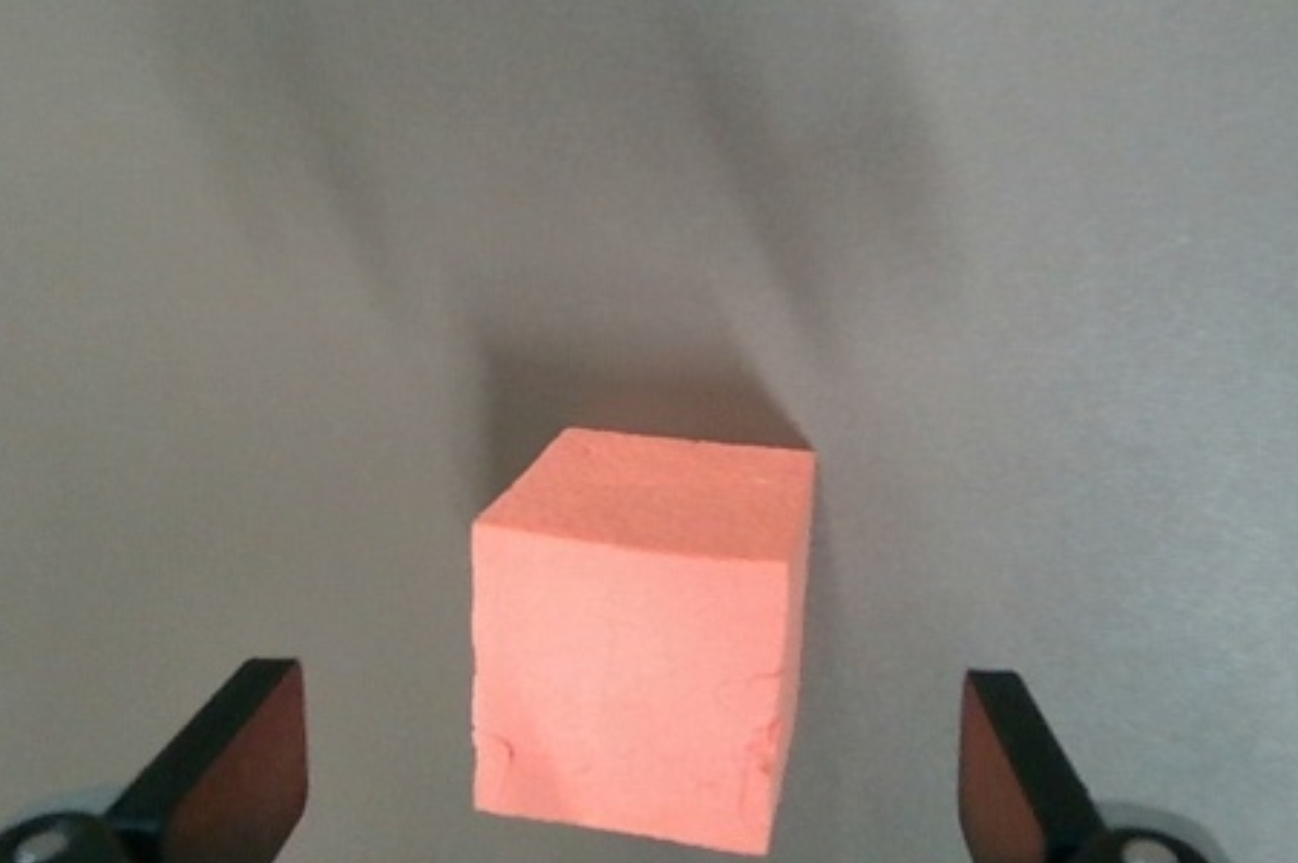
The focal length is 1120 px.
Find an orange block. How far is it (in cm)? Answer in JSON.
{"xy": [643, 668], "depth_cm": 20.2}
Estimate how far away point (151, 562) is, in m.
0.289
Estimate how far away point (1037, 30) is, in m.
0.225
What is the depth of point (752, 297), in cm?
24.6
